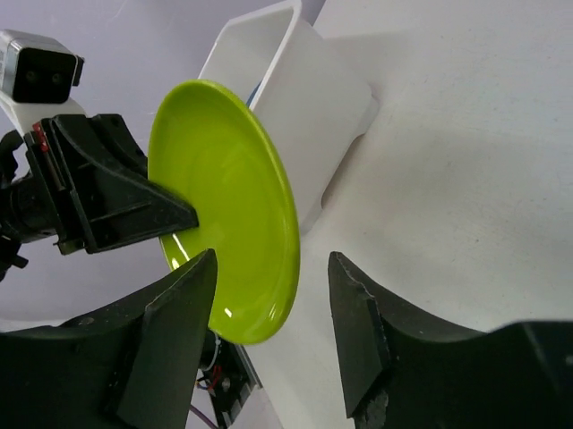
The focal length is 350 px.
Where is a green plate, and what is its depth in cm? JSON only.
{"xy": [213, 156], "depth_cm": 21.2}
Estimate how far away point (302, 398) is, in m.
0.402
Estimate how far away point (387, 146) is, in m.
0.432
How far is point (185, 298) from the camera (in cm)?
10.6
